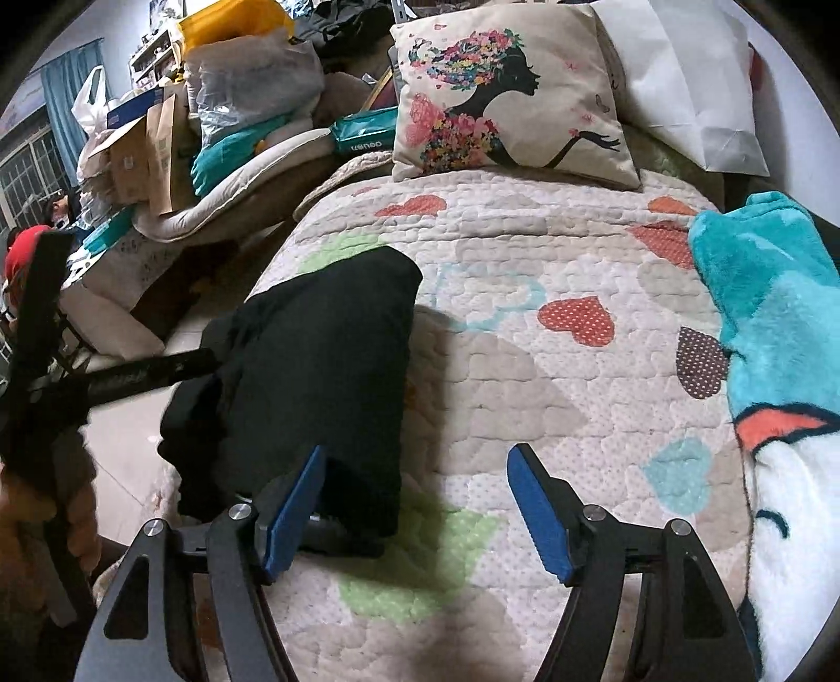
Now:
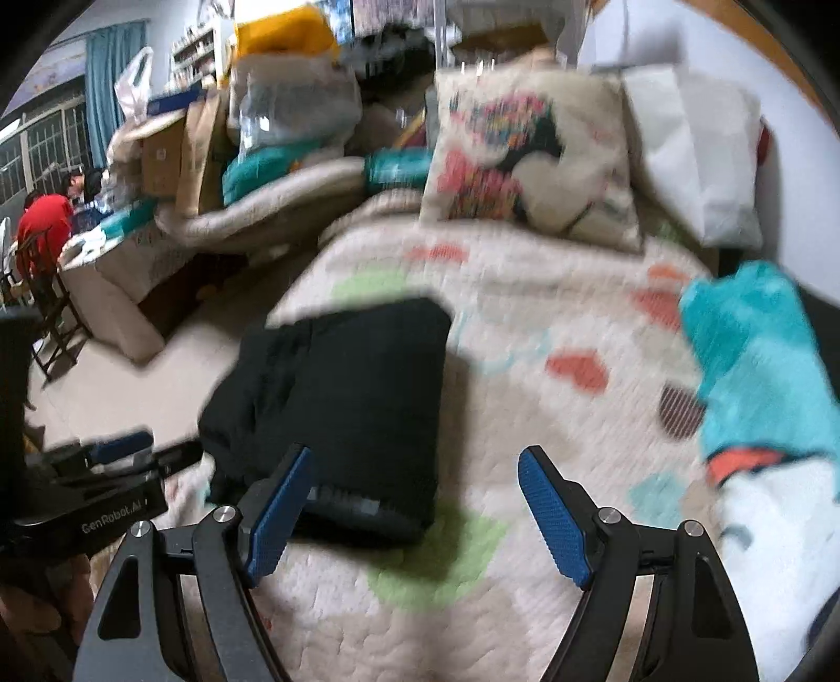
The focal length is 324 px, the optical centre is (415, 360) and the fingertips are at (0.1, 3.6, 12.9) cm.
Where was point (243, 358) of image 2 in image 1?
[203, 350]
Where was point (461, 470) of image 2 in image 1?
[441, 456]
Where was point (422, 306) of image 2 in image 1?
[377, 258]
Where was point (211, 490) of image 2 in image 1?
[182, 499]
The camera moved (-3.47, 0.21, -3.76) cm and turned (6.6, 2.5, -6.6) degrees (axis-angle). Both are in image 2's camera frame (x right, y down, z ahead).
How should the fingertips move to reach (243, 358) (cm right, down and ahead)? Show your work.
Same point in image 1: (203, 350)
Lens distortion: too large to triangulate
Depth ≈ 24.8 cm
Right of the camera ≈ -14.6 cm
Down from the camera ≈ -0.2 cm
From the fingertips = (right, down, depth) - fingertips = (-14.6, -0.2, 24.8) - (0.1, 3.6, 12.9) = (-14.7, -3.8, 11.9) cm
Between the fingers? no
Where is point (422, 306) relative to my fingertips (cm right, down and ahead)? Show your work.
Same point in image 1: (377, 258)
Lens distortion: small
With the camera's turn undone = (377, 258) rotated by (-6.6, -2.5, 6.6) degrees = (374, 293)
Shift in x = 374 - 422 = -48 px
Pixels from centre = 374 - 415 = -41 px
Depth = (focal length × move right - pixels from centre × move ahead) / shift = (324 × (-3.47) - (-41) × (-3.76)) / (-48) = (-1124.28 - 154.16) / (-48) = -1278.44 / (-48) = 26.6 cm
Right of the camera = (x - centre x) × depth / focal length = (422 - 415) × 26.6 / 324 = 0.6 cm
Down from the camera = (y - centre y) × depth / focal length = (306 - 360) × 26.6 / 324 = -4.4 cm
From the fingertips = (right, down, depth) - fingertips = (0.6, -4.4, 26.6) - (0.1, 3.6, 12.9) = (0.5, -8.0, 13.7) cm
Between the fingers? no
